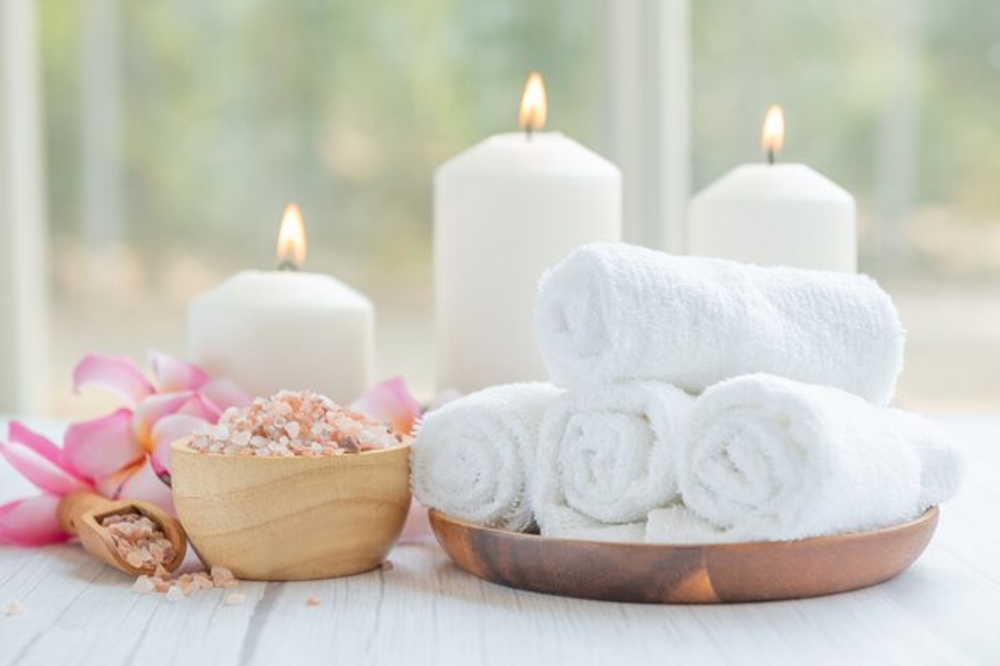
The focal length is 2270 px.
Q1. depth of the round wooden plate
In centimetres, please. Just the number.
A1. 101.3

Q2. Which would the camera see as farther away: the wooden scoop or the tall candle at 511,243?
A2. tall candle

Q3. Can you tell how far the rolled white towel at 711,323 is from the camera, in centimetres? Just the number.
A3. 105.5

